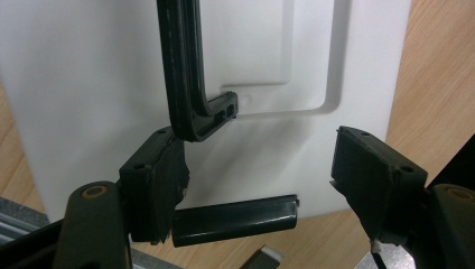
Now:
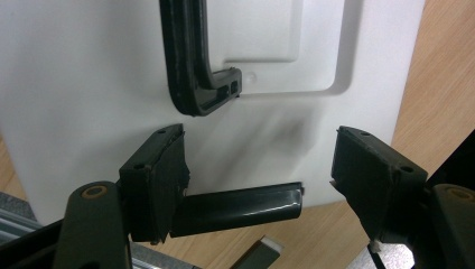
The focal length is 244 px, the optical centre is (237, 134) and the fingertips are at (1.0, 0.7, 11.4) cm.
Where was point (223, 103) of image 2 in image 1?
[220, 127]
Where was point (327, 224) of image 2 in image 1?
[326, 233]
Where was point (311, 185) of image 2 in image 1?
[307, 196]
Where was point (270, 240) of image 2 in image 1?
[270, 249]
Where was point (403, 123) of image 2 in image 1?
[396, 137]
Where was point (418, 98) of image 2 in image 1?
[409, 112]
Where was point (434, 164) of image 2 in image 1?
[430, 174]
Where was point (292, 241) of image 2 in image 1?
[292, 250]
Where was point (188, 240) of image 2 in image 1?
[191, 249]
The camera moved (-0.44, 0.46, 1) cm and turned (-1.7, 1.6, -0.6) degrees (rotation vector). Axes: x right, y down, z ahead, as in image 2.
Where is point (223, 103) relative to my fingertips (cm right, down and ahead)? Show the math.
In image 1: (220, 127)
Lens distortion: small
With the camera's turn undone = (220, 127) rotated by (1.7, -1.6, 0.6) degrees = (213, 120)
Shift in y = 120 - 103 = 17 px
Pixels from centre = 120 - 134 = -14 px
Depth = (focal length * move down - pixels from centre * move ahead) / shift = (244 * 0.46 - (-14) * 1) / 17 = (112.24 - (-14)) / 17 = 126.24 / 17 = 7.4 cm
Right of the camera = (x - centre x) * depth / focal length = (223 - 237) * 7.4 / 244 = -0.4 cm
Down from the camera = (y - centre y) * depth / focal length = (103 - 134) * 7.4 / 244 = -0.9 cm
From the fingertips = (right, down, depth) - fingertips = (-0.4, -0.9, 7.4) - (1.0, 0.7, 11.4) = (-1.4, -1.6, -4.0) cm
Between the fingers? no
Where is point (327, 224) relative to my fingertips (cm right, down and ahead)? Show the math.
In image 1: (326, 233)
Lens distortion: small
With the camera's turn undone = (326, 233) rotated by (1.7, -1.6, 0.6) degrees = (316, 225)
Shift in x = 316 - 327 = -11 px
Pixels from centre = 316 - 237 = 79 px
Depth = (focal length * move right - pixels from centre * move ahead) / shift = (244 * (-0.44) - 79 * 1) / (-11) = (-107.36 - 79) / (-11) = -186.36 / (-11) = 16.9 cm
Right of the camera = (x - centre x) * depth / focal length = (327 - 237) * 16.9 / 244 = 6.2 cm
Down from the camera = (y - centre y) * depth / focal length = (224 - 134) * 16.9 / 244 = 6.2 cm
From the fingertips = (right, down, depth) - fingertips = (6.2, 6.2, 16.9) - (1.0, 0.7, 11.4) = (5.2, 5.5, 5.5) cm
Between the fingers? no
